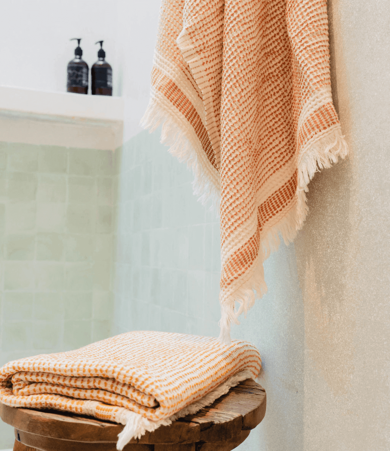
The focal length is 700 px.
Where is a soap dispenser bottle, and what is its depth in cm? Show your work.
Location: (77, 72)
Edges: (77, 38), (77, 93)
Span in the image = 93 − 38 = 55 px
Actual span ≈ 19.5 cm
Distance from the camera = focal length × actual span / span in the image = 700 × 19.5 / 55 = 248.2 cm
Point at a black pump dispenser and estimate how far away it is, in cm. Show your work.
Location: (101, 74)
Edges: (100, 40), (102, 95)
Span in the image = √((102 − 100)² + (95 − 40)²) = 55 px
Actual span ≈ 19.5 cm
Distance from the camera = focal length × actual span / span in the image = 700 × 19.5 / 55 = 248.2 cm
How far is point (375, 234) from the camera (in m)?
1.373
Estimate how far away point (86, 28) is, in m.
2.606
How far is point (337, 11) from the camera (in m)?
1.446
